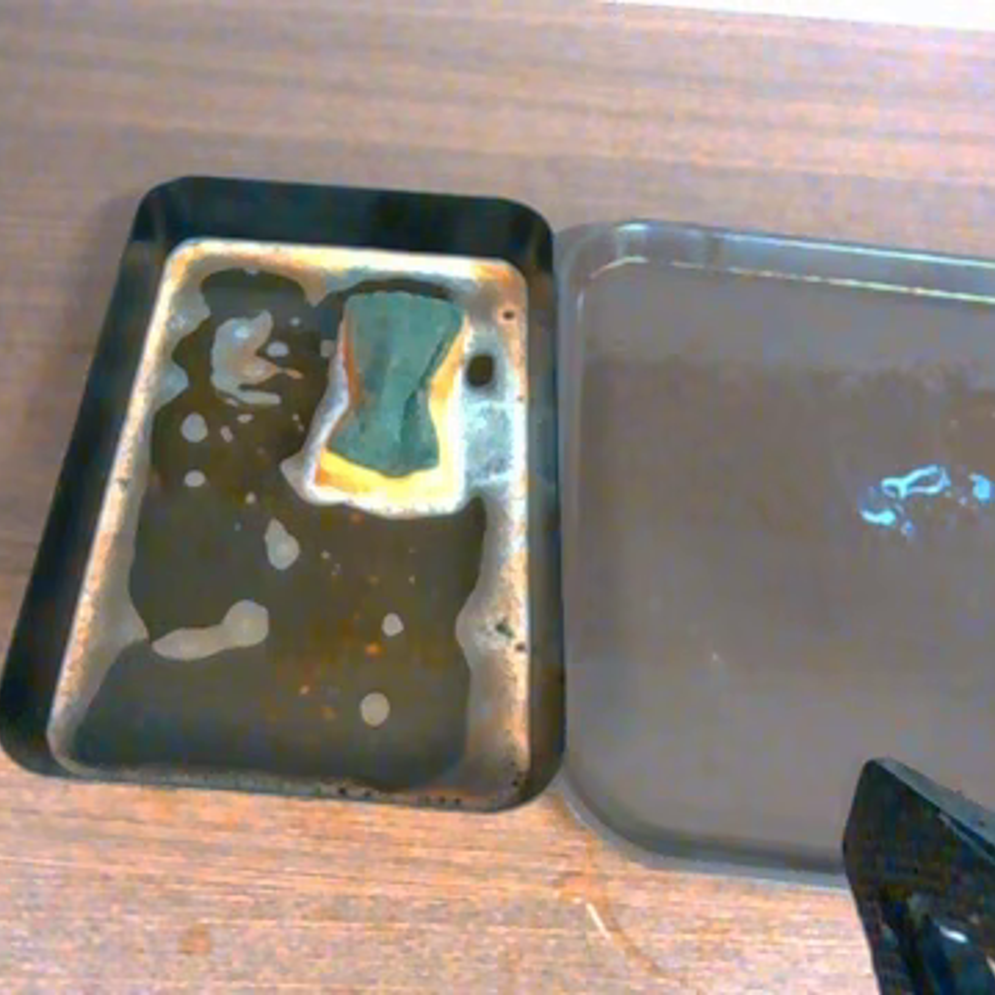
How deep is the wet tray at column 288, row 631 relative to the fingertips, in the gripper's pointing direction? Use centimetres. 21.4
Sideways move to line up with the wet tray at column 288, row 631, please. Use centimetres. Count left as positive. +4.6
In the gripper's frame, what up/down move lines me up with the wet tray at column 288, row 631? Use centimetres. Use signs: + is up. -12.3
